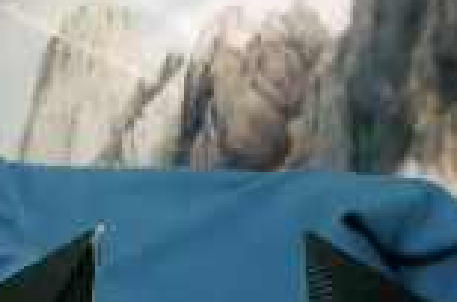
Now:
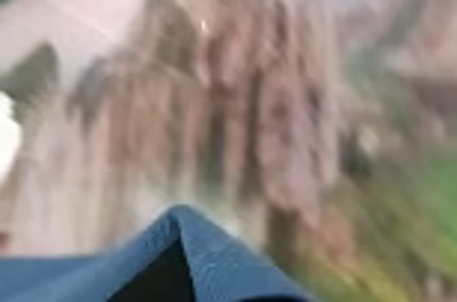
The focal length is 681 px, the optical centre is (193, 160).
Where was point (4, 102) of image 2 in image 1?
out of view
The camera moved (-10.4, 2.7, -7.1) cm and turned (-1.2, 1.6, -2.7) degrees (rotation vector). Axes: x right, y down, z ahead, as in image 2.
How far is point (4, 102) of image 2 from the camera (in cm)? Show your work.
Match in image 1: out of view, so can't triangulate
Depth by eye ≈ 90.9 cm
